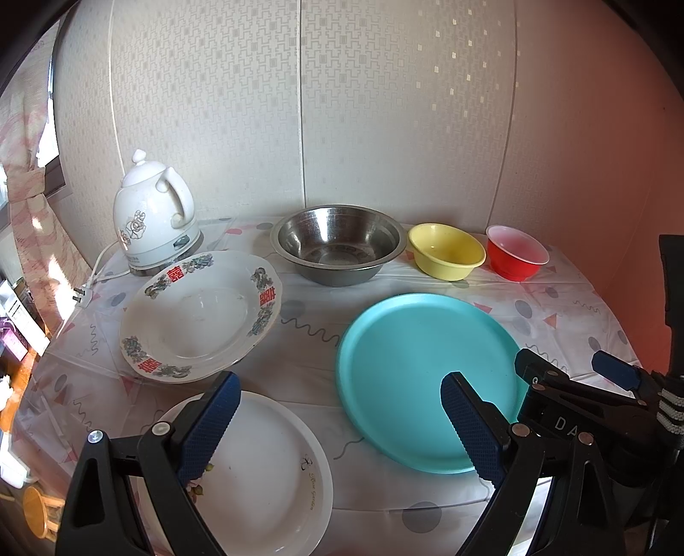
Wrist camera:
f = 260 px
The distance from the white plate at pixel <200, 315> to the white ceramic kettle at pixel <155, 223> is 17.3 cm.
Of the red bowl at pixel <507, 252> and the yellow bowl at pixel <447, 253>, the lower depth value goes to the red bowl.
Measured across, the steel bowl at pixel <333, 244> comes to 16.2 cm.
